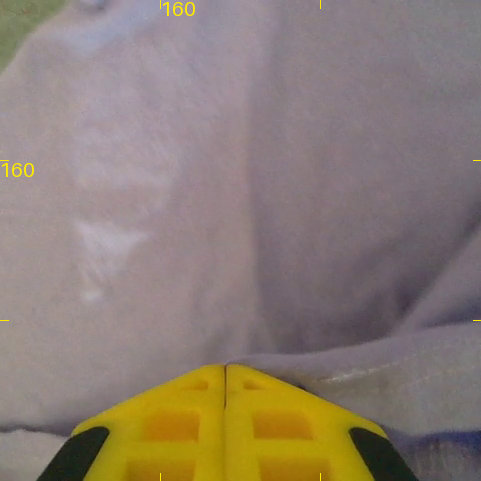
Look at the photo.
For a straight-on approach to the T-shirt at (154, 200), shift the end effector 3.7 cm to the left and 0.4 cm up.
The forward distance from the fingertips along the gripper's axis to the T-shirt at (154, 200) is 11.2 cm.
